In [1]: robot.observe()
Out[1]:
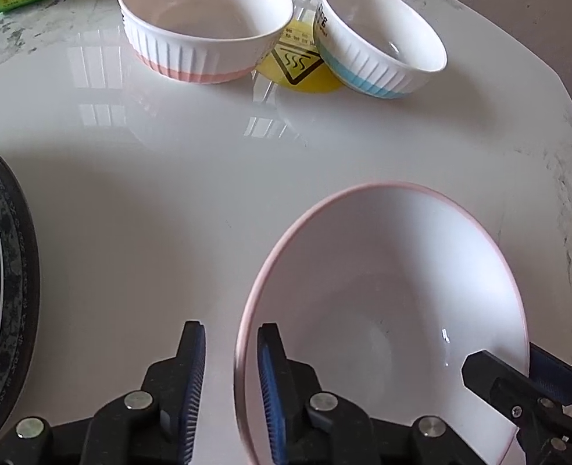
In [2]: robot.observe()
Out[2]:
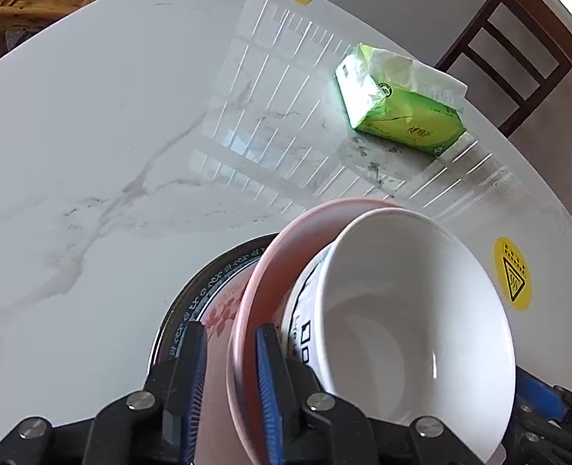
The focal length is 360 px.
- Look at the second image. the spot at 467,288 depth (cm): 16.0
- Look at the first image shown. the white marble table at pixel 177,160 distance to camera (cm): 20.5
